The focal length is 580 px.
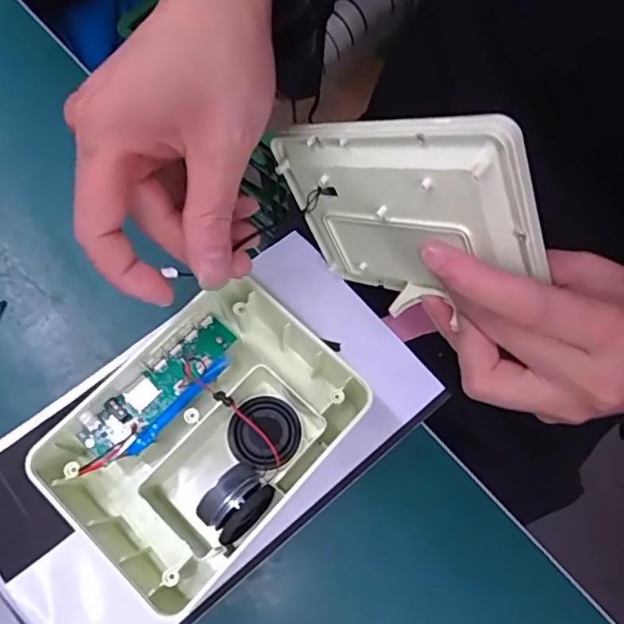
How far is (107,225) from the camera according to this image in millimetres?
232

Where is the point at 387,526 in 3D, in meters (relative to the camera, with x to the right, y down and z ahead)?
(0.042, 0.120, 0.322)

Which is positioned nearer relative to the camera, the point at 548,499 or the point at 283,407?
the point at 283,407

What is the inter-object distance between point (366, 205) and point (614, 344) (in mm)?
126

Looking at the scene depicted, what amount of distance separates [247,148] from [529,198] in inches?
4.61

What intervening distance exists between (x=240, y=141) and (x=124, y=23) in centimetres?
74.5

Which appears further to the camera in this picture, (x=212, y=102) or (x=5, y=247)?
(x=5, y=247)

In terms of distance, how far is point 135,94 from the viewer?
0.720ft

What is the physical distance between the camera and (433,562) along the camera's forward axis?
0.32m

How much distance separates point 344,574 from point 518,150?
232 millimetres

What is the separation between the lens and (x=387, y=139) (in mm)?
248

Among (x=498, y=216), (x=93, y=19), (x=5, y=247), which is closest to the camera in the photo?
(x=498, y=216)

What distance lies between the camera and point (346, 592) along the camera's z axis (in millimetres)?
308

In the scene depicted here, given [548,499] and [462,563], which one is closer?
[462,563]

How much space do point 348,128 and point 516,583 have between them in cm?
25.1

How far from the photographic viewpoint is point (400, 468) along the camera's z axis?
0.33 meters

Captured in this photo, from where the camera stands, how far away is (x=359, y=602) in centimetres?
30.6

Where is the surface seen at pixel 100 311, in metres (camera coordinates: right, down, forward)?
(-0.127, 0.000, 0.345)

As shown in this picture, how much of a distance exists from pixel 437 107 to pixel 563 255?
220mm

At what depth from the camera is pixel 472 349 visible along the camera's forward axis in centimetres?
25.7

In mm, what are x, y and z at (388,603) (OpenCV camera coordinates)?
(41, 155, 306)

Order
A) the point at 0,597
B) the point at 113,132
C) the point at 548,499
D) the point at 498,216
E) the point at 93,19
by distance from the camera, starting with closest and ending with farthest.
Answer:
the point at 113,132 < the point at 498,216 < the point at 0,597 < the point at 548,499 < the point at 93,19

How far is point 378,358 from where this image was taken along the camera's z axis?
13.66 inches
